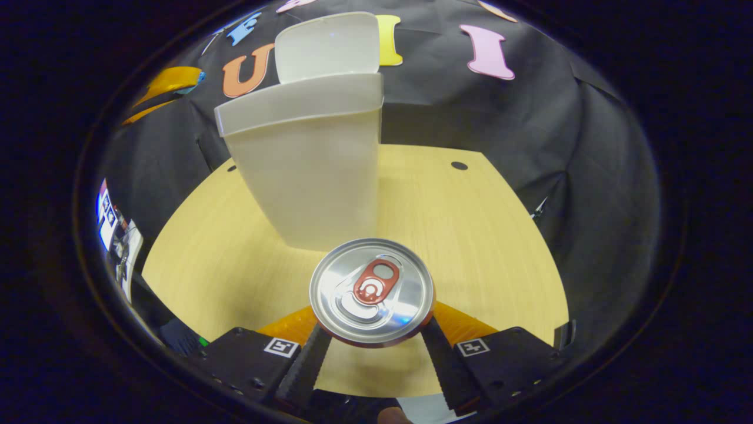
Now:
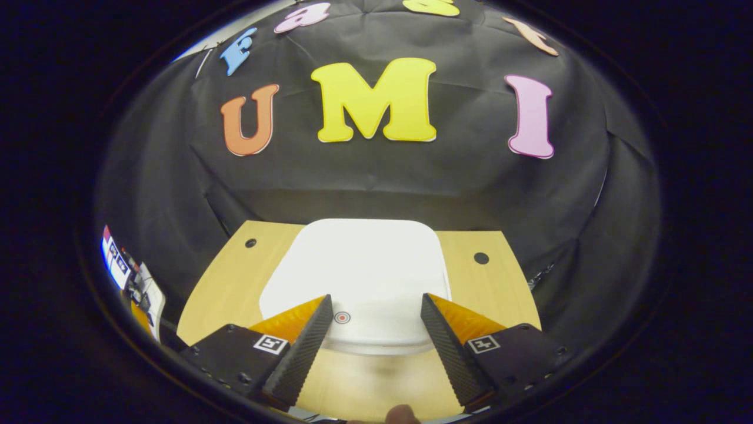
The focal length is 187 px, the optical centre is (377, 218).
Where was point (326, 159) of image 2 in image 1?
hidden
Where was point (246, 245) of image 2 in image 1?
[225, 171]
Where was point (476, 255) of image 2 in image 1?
[453, 163]
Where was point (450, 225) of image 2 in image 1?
[426, 139]
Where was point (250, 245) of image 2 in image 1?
[229, 170]
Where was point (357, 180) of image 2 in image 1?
hidden
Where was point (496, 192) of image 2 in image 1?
[466, 107]
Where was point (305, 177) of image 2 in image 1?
hidden
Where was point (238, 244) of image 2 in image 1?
[218, 173]
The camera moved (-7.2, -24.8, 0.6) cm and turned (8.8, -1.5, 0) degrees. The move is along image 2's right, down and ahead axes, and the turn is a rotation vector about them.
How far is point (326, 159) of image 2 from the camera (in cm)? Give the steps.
Same point in image 1: hidden, so can't triangulate
Depth ≈ 54.4 cm
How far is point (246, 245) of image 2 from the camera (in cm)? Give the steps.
Same point in image 1: (225, 171)
Lens distortion: too large to triangulate
Depth ≈ 59.9 cm
